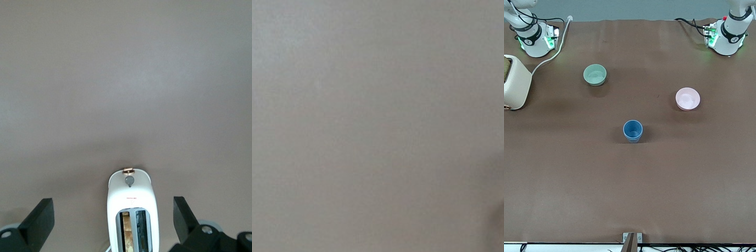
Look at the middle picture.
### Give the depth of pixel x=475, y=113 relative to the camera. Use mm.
The depth is 619 millimeters.

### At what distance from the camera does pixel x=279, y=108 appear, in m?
Pixel x=279, y=108 sits about 0.632 meters away.

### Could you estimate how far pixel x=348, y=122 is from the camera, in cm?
Maybe 63.0 centimeters.

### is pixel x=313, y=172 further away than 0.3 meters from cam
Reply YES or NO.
YES

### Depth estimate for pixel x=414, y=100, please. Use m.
0.620 meters.

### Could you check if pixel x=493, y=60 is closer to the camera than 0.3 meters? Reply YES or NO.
NO

